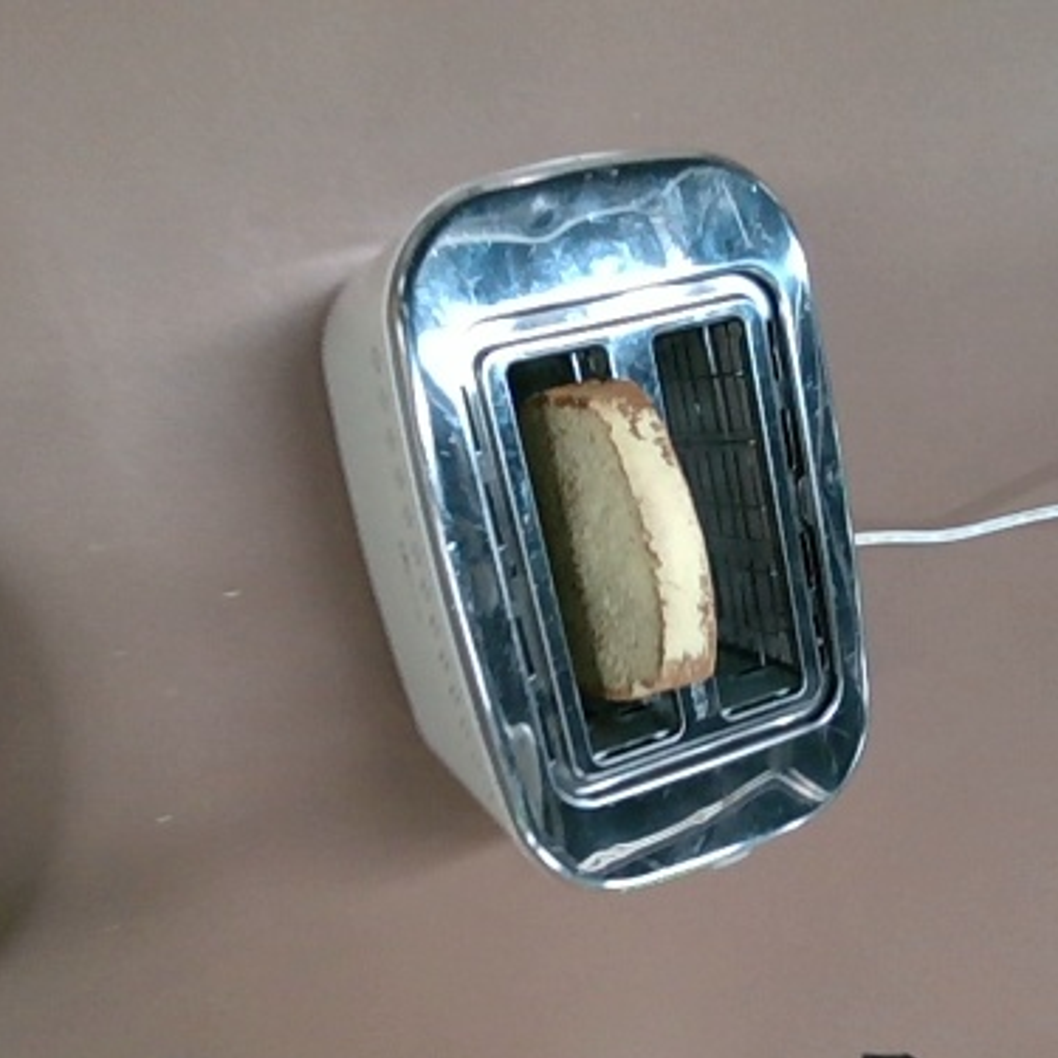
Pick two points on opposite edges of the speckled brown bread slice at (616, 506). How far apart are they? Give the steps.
Actual size ≈ 10.1 cm
Opposite edges: (588, 382), (660, 693)
Size in pixels = √((660 − 588)² + (693 − 382)²) = 319 px
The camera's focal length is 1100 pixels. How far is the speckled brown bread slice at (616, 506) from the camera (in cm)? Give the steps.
Depth = focal length × actual size / size in pixels = 1100 × 10.1 / 319 = 34.8 cm
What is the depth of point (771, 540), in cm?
40.1
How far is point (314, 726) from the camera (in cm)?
52.5
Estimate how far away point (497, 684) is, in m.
0.367
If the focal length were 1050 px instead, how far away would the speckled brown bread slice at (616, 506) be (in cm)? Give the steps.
Depth = focal length × actual size / size in pixels = 1050 × 10.1 / 319 = 33.2 cm
